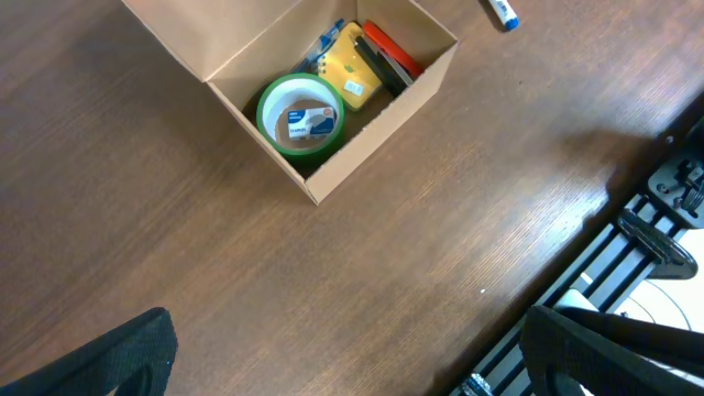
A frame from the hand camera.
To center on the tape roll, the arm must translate left.
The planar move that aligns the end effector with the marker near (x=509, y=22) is 18 cm right and 7 cm up.
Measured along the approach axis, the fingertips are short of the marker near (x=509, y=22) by 40 cm.
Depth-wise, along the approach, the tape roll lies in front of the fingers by 33 cm.
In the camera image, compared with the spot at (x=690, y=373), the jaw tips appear higher.
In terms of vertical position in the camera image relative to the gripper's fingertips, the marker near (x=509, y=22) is further up.
